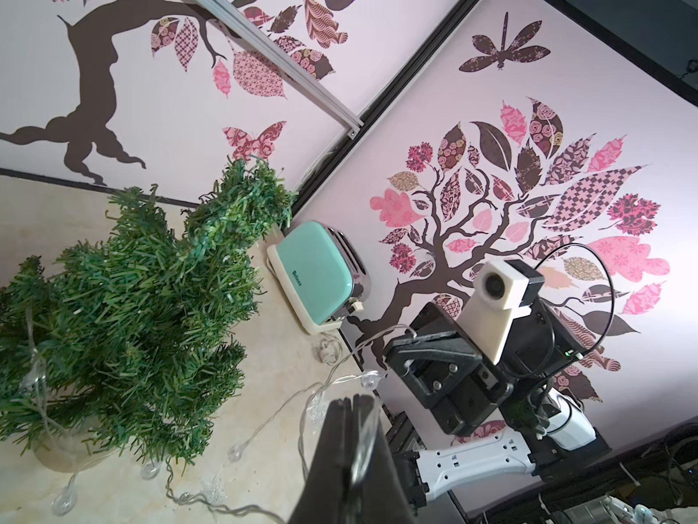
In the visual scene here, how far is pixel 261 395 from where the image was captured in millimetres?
582

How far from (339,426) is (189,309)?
0.20m

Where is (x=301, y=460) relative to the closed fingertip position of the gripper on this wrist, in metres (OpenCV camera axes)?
(-0.087, 0.295, 0.456)

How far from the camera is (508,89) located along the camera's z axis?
2.478 feet

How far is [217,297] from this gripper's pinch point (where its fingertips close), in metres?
0.17

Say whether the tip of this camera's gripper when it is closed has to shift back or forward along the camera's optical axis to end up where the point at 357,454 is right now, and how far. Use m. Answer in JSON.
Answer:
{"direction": "back", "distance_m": 0.025}

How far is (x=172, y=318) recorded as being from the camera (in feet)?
0.84

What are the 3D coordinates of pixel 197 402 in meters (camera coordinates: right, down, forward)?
(-0.143, 0.124, 0.279)

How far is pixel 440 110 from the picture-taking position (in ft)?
2.77

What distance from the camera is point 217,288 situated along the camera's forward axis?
231 mm

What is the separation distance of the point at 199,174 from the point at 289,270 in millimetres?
340

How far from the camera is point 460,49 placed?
81.3 centimetres

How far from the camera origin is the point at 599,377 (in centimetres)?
67.5

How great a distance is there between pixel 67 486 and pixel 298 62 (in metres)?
0.79

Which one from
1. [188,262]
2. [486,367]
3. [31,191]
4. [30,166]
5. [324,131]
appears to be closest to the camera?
[188,262]

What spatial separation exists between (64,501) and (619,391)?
3.161 ft

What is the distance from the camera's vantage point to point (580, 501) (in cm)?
68.1

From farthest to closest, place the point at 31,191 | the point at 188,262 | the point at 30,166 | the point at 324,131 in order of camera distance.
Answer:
1. the point at 324,131
2. the point at 30,166
3. the point at 31,191
4. the point at 188,262

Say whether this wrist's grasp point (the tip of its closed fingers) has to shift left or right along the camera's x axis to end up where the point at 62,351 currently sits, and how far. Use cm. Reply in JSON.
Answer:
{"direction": "left", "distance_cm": 20.2}

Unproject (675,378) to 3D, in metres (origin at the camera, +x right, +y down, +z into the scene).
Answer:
(0.666, 0.222, 0.613)

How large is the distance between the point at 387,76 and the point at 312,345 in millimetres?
767

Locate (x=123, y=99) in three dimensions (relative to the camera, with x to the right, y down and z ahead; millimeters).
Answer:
(-430, -290, 543)

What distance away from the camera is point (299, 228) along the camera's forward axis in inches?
32.66

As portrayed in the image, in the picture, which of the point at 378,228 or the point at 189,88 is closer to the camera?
the point at 189,88

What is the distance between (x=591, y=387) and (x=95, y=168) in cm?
117.6

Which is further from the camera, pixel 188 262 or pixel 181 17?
pixel 181 17

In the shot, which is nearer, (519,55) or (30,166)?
(30,166)
